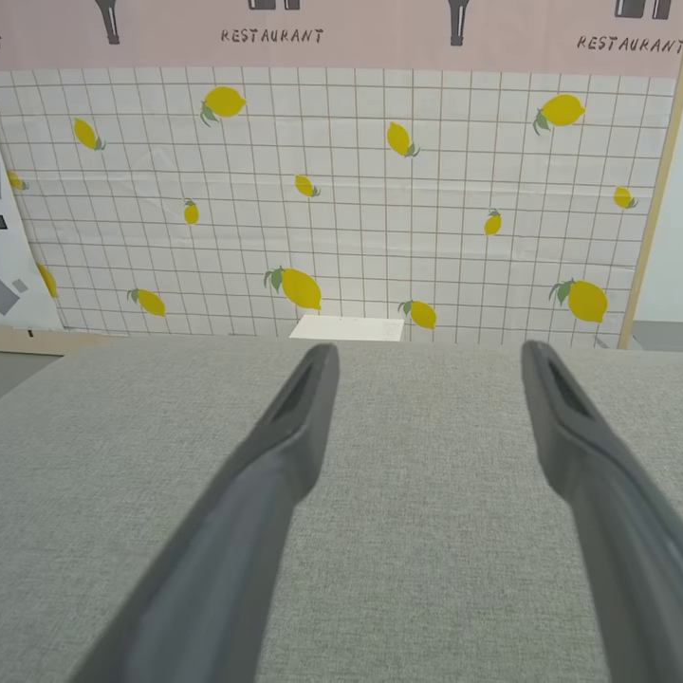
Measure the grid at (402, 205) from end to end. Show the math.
True size ≈ 125.7 cm
Edges: (17, 195), (647, 212)
Apparent size = √((647 - 17)² + (212 - 195)²) = 630 px
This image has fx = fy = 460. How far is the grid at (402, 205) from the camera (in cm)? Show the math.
Depth = focal length · true size / apparent size = 460 · 125.7 / 630 = 91.8 cm
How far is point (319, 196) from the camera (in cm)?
88.8
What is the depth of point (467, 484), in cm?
28.1
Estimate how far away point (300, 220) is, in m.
0.912
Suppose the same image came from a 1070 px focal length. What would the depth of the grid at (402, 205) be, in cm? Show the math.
Depth = focal length · true size / apparent size = 1070 · 125.7 / 630 = 213.5 cm
